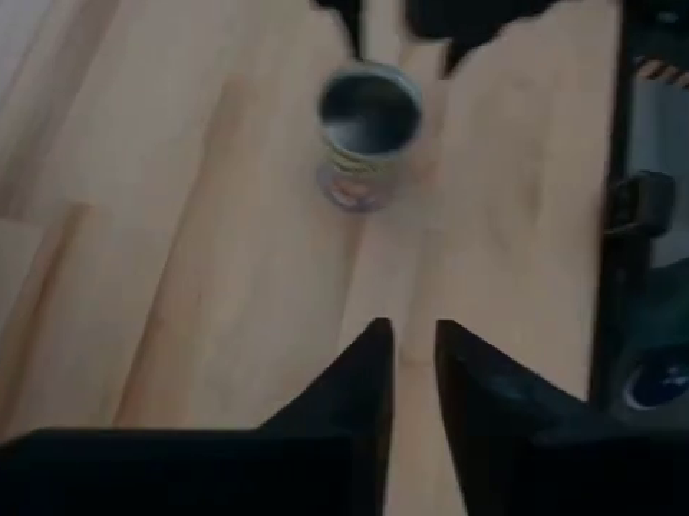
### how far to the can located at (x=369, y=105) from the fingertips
Approximately 22.9 cm.

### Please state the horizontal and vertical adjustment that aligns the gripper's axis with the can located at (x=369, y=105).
Left by 1.6 cm, up by 4.8 cm.

